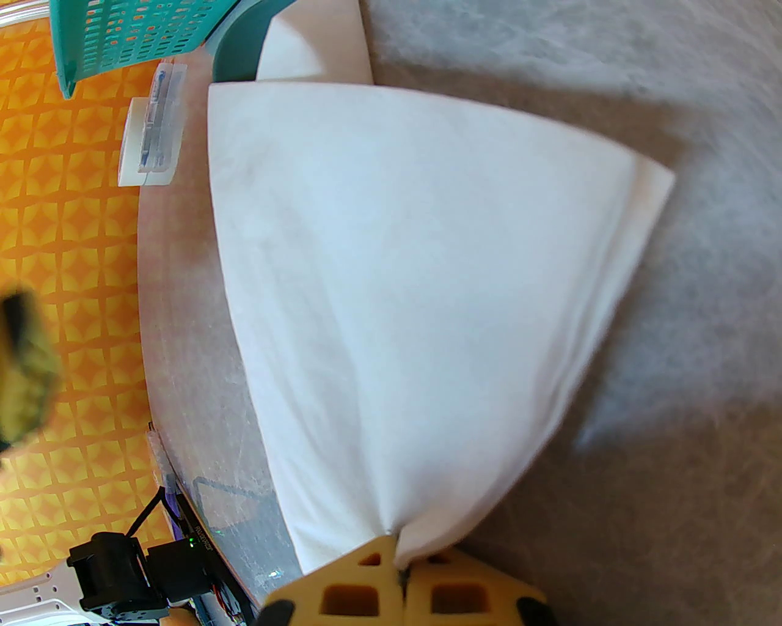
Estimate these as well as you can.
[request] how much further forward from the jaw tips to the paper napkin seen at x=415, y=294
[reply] Roughly 0.9 cm ahead of the tips.
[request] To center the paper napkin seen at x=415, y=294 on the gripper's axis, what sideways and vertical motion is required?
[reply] Shift 0.1 cm to the right and 5.9 cm up.
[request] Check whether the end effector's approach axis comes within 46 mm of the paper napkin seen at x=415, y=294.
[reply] No.
